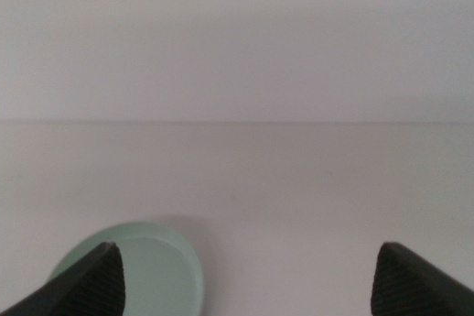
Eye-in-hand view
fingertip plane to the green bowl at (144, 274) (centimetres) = 31.9
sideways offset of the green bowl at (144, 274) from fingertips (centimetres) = 10.6 left
